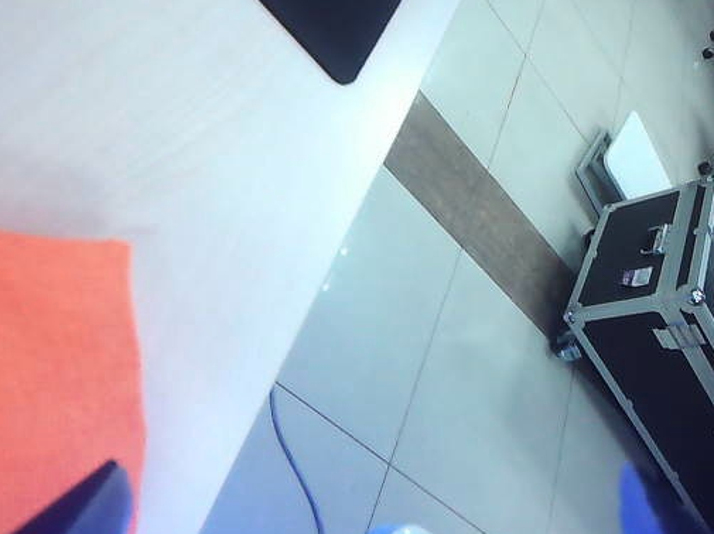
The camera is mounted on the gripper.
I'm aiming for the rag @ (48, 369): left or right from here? left
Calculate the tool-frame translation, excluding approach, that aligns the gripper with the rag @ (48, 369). left 14.4 centimetres and down 9.9 centimetres
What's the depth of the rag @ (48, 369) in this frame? 25.6 centimetres
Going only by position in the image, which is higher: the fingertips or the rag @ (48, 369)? the rag @ (48, 369)
